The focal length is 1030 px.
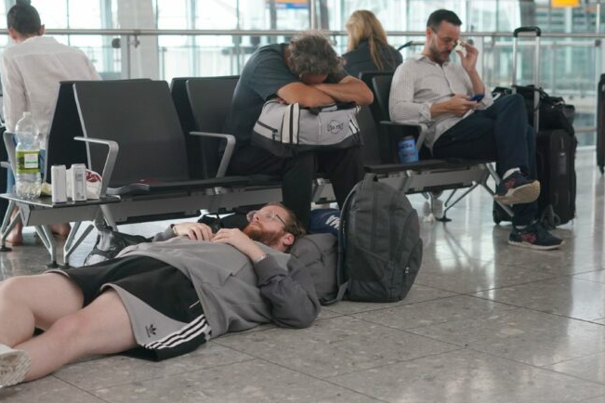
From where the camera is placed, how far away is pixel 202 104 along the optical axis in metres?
5.16

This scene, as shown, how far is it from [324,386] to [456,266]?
1993mm

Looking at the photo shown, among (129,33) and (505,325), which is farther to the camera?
(129,33)

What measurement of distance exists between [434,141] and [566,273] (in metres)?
1.49

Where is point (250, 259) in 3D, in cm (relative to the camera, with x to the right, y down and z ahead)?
(-18, 20, 346)

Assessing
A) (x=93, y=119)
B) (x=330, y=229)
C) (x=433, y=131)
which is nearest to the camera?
(x=330, y=229)

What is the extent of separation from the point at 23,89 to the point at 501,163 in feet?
8.32

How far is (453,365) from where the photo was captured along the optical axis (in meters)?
3.15

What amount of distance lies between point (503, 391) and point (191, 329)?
997mm

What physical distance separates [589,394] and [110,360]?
1428mm

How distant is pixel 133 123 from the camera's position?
4.90 m

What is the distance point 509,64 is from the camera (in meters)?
10.6

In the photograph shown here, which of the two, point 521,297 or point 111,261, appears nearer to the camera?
point 111,261

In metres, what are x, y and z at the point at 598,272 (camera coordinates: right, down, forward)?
(1.31, 0.32, 4.62)

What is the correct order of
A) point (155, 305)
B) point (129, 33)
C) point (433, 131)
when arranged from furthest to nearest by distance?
point (129, 33)
point (433, 131)
point (155, 305)

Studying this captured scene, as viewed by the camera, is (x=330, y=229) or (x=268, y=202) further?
(x=268, y=202)

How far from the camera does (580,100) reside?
11.8 metres

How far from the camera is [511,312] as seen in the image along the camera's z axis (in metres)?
3.86

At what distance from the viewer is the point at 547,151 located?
5.73m

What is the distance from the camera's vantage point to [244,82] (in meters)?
4.96

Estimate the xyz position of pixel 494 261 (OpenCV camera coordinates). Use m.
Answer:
(0.92, 0.29, 4.93)

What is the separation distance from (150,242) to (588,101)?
9.06m

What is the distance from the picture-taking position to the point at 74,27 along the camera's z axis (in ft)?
25.9
